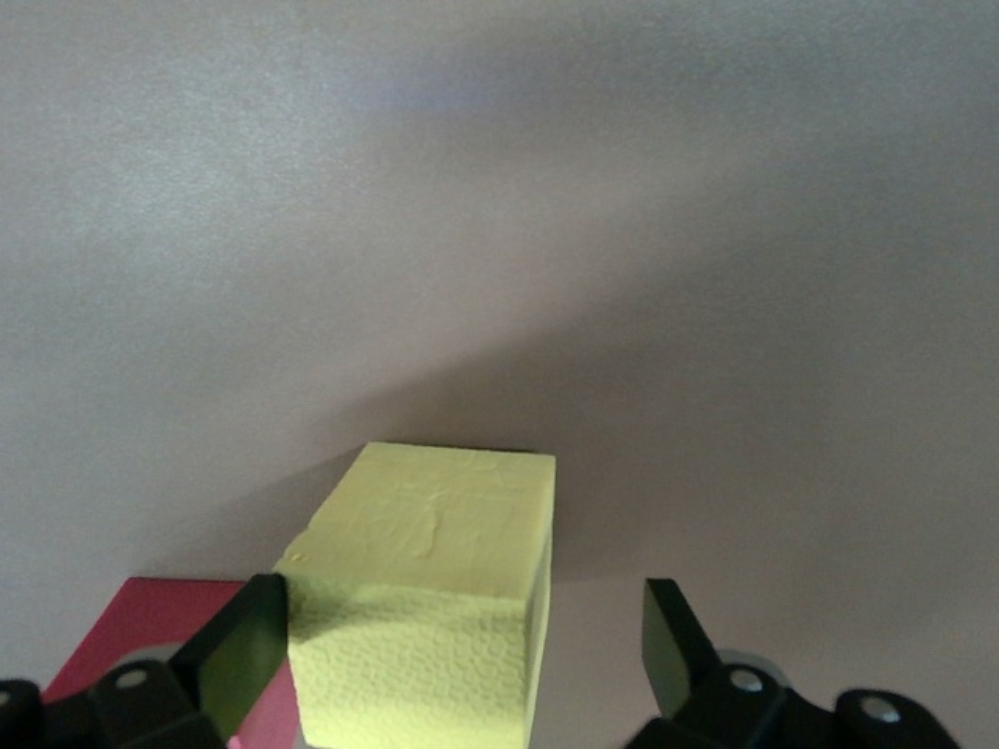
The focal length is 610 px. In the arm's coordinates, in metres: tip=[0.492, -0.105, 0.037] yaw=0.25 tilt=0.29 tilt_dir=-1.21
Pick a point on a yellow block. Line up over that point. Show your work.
Yellow block: pixel (417, 576)
Where the gripper would land: (466, 609)
Offset right in the picture ≈ -0.011 m
Offset up in the picture ≈ 0.023 m
Picture right, in the arm's axes = (cos(yaw), sin(yaw)) = (cos(0.25), sin(0.25)) = (0.969, 0.247)
Picture up, in the arm's axes = (-sin(yaw), cos(yaw)) = (-0.247, 0.969)
Move = offset right · picture right + offset up · picture up = -0.011 · (0.969, 0.247) + 0.023 · (-0.247, 0.969) = (-0.016, 0.020) m
New position = tip + move = (0.492, -0.105) + (-0.016, 0.020) = (0.476, -0.085) m
Length of the move = √((-0.016)² + 0.020²) = 0.026 m
Lined up before moving (within 0.02 m)? 0.026 ≥ 0.02, so no
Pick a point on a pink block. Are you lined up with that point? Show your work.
Pink block: pixel (153, 612)
Where the gripper would land: (466, 609)
Offset right in the picture ≈ -0.108 m
Offset up in the picture ≈ -0.028 m
Picture right, in the arm's axes = (cos(yaw), sin(yaw)) = (cos(0.25), sin(0.25)) = (0.969, 0.247)
Picture up, in the arm's axes = (-sin(yaw), cos(yaw)) = (-0.247, 0.969)
Move = offset right · picture right + offset up · picture up = -0.108 · (0.969, 0.247) + (-0.028) · (-0.247, 0.969) = (-0.098, -0.054) m
New position = tip + move = (0.492, -0.105) + (-0.098, -0.054) = (0.394, -0.159) m
Length of the move = √((-0.098)² + (-0.054)²) = 0.112 m
Lined up (within 0.02 m)? 0.112 ≥ 0.02, so no
